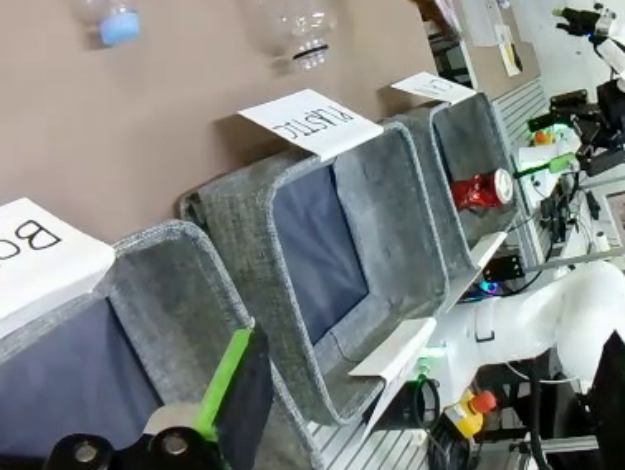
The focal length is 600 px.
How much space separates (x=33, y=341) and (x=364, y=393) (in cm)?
29.6

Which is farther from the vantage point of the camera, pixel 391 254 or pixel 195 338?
pixel 391 254

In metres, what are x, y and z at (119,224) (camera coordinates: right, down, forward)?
(-0.151, -0.007, 0.455)

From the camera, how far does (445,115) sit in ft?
3.199

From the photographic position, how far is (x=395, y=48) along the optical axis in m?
0.923

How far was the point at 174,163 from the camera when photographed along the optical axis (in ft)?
1.678

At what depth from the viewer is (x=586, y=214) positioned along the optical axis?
2.672 meters

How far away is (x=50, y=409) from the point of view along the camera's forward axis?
0.373 m

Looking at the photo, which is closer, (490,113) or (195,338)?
(195,338)

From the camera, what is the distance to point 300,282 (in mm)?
615

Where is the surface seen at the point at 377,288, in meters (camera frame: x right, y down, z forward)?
(0.078, 0.066, 0.723)

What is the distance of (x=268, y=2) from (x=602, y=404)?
613 millimetres

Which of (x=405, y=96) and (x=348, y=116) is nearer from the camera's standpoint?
(x=348, y=116)

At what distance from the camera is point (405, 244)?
71.1 cm

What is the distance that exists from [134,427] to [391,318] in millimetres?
351

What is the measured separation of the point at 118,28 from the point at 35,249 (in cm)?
20.1

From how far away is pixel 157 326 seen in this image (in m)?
0.444
